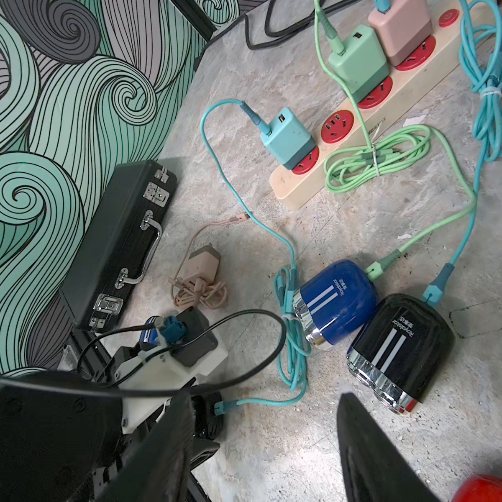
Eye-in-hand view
From the camera's view, if the gripper moved a little rightward, would the space between it and the power strip get larger or smaller?

Smaller

Gripper yanks the power strip sideways, camera view: which way does it go, right or left?

Left

Were the pink charger seen at (400, 19) exchanged with an item placed at the very middle of the picture, in which direction, left or right, would the pink charger seen at (400, 19) be carried?

Left

Pushing the teal charger seen at (288, 140) over toward the pink charger seen at (400, 19): left or right, camera view?

Right

